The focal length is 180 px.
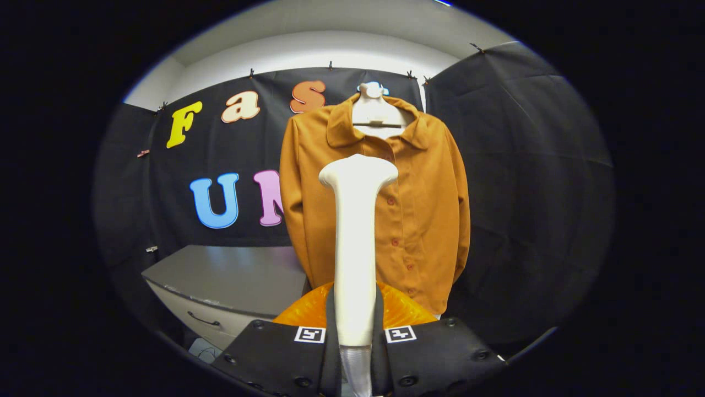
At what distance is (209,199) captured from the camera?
0.732m

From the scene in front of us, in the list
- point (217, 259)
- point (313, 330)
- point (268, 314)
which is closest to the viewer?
point (313, 330)

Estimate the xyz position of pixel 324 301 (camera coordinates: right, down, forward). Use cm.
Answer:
(-2.0, 7.1, 10.1)

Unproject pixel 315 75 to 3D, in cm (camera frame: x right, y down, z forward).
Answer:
(-23.9, -89.4, 78.6)

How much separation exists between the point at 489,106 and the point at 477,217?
0.617 m

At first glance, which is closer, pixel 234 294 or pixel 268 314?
pixel 268 314

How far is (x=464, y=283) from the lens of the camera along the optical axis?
72.6 cm

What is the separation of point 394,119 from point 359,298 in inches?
16.20

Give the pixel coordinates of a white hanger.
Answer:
(374,110)

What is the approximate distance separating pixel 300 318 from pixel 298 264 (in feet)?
1.104

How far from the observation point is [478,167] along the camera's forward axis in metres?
0.688

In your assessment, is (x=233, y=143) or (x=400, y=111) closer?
(x=400, y=111)

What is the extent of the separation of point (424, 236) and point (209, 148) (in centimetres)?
109.5

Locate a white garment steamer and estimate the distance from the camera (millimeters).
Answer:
[355, 243], 123 millimeters

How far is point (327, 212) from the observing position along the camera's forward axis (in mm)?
348

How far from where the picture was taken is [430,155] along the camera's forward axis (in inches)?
14.66

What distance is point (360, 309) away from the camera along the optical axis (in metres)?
0.095

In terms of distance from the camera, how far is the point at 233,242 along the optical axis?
0.801m

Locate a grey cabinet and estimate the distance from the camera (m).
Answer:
(231, 280), 0.298 m

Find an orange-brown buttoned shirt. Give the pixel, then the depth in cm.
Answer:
(424,209), 37.6 cm

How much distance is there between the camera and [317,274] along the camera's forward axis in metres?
0.343
